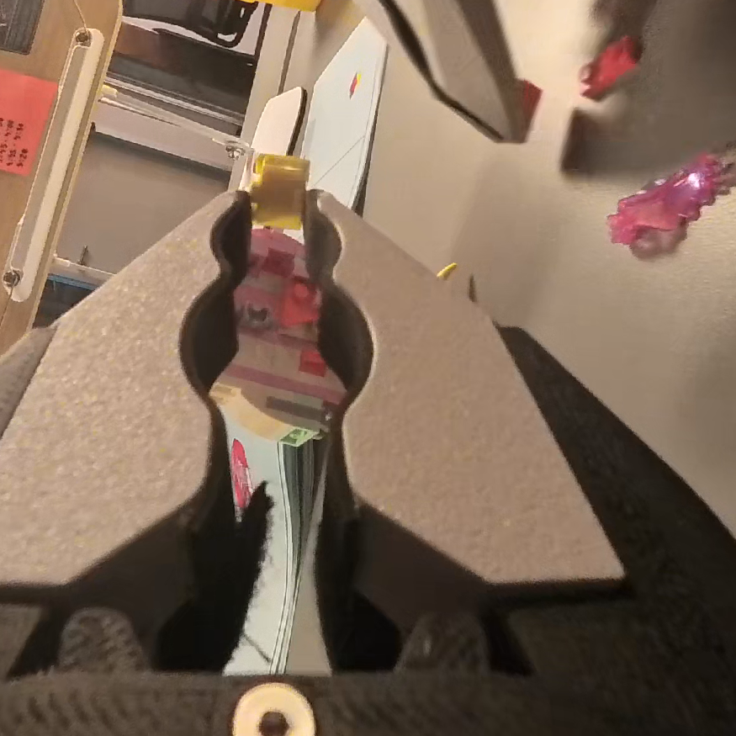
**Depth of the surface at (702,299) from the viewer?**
The camera is 139 millimetres from the surface at (702,299).

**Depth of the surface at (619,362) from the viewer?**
The camera is 155 millimetres from the surface at (619,362).

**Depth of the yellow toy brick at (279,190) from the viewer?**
The camera is 136 millimetres from the yellow toy brick at (279,190).

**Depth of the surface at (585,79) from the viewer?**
The camera is 174 millimetres from the surface at (585,79).

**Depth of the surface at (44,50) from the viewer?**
The camera is 470 millimetres from the surface at (44,50).

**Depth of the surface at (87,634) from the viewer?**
The camera is 61 millimetres from the surface at (87,634).

